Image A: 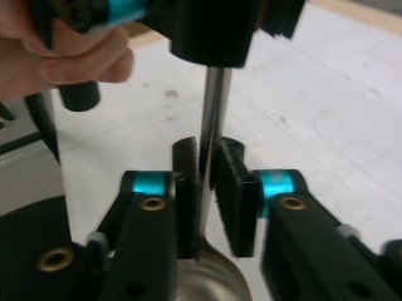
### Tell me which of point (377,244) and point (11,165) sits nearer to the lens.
point (377,244)

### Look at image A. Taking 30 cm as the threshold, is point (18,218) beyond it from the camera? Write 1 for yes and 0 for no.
1

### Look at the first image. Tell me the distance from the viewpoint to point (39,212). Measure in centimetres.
36.4 cm

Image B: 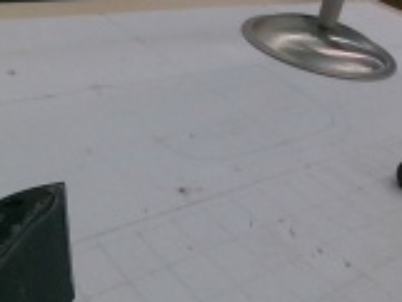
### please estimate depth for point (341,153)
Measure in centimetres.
34.2 cm

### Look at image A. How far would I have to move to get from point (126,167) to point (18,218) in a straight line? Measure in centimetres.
19.5 cm

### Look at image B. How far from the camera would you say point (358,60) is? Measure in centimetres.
48.8 cm

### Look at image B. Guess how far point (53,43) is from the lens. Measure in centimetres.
40.7 cm

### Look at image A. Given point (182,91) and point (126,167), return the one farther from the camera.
point (182,91)

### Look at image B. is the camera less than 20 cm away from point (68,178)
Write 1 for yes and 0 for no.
0

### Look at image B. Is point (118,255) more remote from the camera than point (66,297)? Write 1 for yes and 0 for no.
1

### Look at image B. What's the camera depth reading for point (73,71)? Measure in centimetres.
37.4 cm

